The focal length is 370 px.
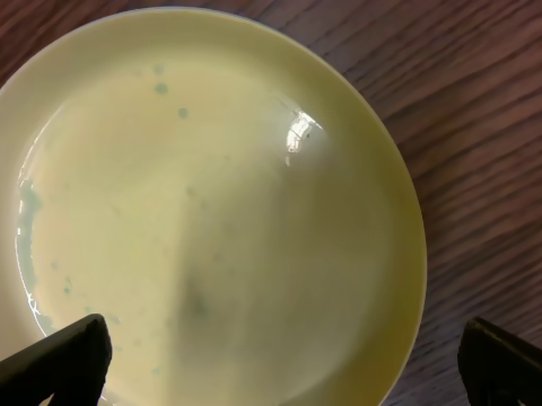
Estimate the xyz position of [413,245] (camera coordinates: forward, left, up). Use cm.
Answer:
(12.8, -5.1, -1.5)

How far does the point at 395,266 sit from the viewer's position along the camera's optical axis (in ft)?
0.46

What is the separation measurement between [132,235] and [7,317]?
0.212 feet

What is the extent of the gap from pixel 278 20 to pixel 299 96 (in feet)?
0.12

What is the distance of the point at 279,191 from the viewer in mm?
153

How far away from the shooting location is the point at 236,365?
0.552 feet

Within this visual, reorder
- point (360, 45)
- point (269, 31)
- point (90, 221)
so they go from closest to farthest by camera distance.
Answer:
point (269, 31), point (360, 45), point (90, 221)

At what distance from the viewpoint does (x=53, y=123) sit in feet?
0.50

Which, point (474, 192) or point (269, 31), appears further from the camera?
point (474, 192)

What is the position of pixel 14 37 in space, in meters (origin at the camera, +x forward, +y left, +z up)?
(0.164, 0.114, 0.073)

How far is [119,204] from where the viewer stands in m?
0.16

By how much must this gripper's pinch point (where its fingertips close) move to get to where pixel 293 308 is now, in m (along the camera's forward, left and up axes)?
(0.066, -0.007, -0.012)

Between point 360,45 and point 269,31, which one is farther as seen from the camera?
point 360,45

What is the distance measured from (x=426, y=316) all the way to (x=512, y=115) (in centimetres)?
8.9

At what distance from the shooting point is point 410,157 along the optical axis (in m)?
0.15

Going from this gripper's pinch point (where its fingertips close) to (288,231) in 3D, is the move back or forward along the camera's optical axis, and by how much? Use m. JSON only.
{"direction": "forward", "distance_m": 0.061}

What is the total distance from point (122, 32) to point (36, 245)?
0.332 ft

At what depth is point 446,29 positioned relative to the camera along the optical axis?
5.52 inches

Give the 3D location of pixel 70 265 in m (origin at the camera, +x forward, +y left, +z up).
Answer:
(0.169, 0.091, -0.029)

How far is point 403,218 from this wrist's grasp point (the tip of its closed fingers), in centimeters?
6.4

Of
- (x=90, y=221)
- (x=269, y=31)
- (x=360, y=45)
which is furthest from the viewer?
(x=90, y=221)

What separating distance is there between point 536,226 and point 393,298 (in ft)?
0.22

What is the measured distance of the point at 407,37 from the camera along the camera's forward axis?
0.467ft

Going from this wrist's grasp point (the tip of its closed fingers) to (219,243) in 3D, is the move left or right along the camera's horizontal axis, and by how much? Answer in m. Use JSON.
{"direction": "left", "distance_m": 0.025}

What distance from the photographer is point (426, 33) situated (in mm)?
141

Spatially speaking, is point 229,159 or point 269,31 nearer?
point 269,31
